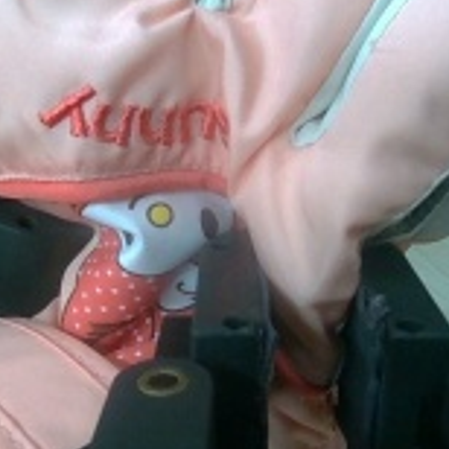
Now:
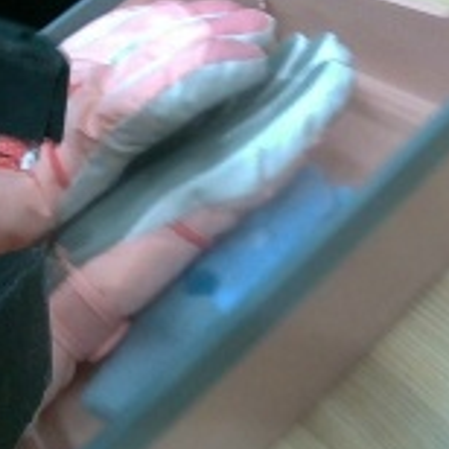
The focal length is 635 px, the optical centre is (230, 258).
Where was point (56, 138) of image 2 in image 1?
moved
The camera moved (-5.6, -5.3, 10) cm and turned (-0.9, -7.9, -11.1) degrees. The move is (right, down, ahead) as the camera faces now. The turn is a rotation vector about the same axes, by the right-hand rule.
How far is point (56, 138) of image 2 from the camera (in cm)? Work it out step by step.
Match in image 1: it moved, so can't triangulate
Estimated depth ≈ 14.7 cm
